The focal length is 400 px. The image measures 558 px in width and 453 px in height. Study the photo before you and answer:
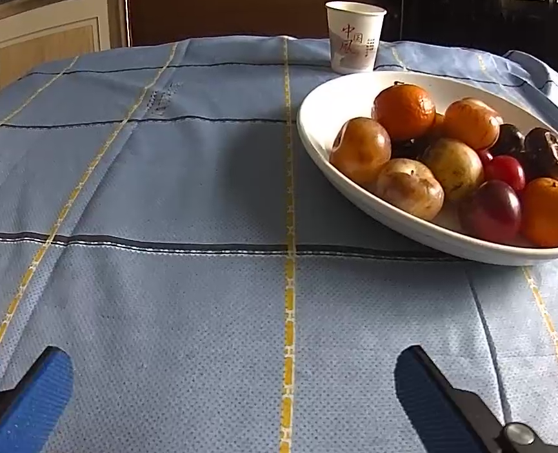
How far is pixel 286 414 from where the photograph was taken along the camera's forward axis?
0.158 m

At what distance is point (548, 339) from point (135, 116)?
0.386 metres

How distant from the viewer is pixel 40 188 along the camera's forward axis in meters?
0.273

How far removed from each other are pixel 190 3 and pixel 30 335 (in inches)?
47.76

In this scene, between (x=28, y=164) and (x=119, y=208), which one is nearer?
(x=119, y=208)

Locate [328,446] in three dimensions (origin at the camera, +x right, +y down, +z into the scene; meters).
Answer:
(0.023, 0.092, 0.148)

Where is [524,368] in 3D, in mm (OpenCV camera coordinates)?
(133, 73, 172)

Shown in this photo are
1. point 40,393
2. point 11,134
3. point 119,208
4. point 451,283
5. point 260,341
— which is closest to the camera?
point 40,393

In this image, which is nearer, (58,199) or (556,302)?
(556,302)

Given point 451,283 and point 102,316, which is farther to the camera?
point 451,283

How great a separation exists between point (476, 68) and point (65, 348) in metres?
0.620

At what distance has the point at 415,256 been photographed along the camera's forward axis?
231 millimetres

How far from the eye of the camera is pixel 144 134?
33.1cm

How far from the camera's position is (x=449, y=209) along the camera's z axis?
234 millimetres

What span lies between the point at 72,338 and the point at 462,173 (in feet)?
0.802

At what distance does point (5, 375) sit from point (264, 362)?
0.135 meters

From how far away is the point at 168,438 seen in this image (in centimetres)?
14.6

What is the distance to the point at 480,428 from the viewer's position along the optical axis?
7.1 cm

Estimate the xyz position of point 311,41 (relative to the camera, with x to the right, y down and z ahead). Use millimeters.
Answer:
(54, -274, 544)

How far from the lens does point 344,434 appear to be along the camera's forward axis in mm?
152

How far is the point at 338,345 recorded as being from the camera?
0.604 feet

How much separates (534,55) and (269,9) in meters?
0.943

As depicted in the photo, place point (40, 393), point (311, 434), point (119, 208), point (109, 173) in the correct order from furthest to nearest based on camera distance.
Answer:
point (109, 173)
point (119, 208)
point (311, 434)
point (40, 393)
